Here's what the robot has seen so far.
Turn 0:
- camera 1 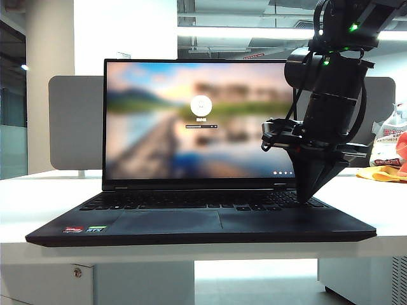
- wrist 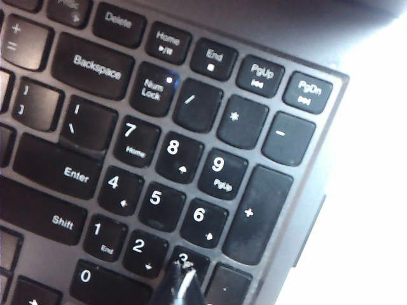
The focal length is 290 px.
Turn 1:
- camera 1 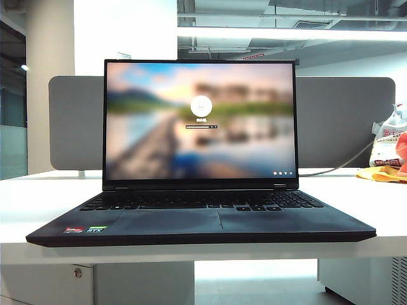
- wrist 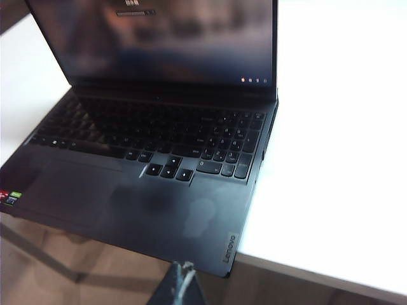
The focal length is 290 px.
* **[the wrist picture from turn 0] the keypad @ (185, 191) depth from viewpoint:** 101 mm.
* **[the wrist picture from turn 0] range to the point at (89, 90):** 99 mm.
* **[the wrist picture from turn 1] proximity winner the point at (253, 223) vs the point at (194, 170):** The point at (253, 223).
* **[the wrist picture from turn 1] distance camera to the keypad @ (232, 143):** 357 mm.
